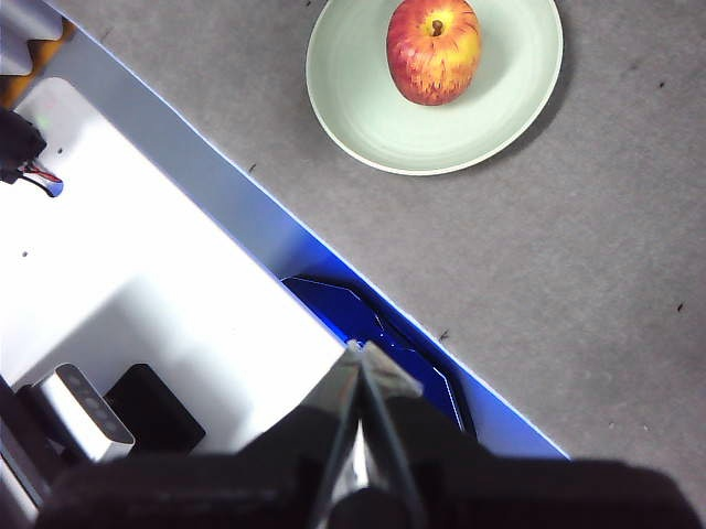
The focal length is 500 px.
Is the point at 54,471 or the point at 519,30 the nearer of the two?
the point at 54,471

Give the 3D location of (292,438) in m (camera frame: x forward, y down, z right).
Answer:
(0.084, 0.030, -0.012)

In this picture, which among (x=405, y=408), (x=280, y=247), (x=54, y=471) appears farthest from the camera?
(x=280, y=247)

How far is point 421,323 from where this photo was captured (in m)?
0.387

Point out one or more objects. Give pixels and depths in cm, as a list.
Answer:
- green plate [363, 109]: 42.7 cm
- apple [432, 50]: 34.9 cm

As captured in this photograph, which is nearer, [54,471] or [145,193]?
[54,471]

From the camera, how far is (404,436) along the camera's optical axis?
3.36 inches

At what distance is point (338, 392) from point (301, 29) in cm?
42.8

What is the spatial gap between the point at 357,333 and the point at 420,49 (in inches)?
28.88

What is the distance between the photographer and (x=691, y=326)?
34.5 centimetres

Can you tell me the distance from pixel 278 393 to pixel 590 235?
269mm

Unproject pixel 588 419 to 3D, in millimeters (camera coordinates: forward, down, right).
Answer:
(349, 110, 158)

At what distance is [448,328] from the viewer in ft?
1.251

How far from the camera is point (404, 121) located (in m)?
0.414

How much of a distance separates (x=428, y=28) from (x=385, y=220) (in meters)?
0.145

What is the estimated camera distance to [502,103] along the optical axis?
39.7 centimetres

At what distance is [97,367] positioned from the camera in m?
0.440

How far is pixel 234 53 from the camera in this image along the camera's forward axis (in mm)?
465
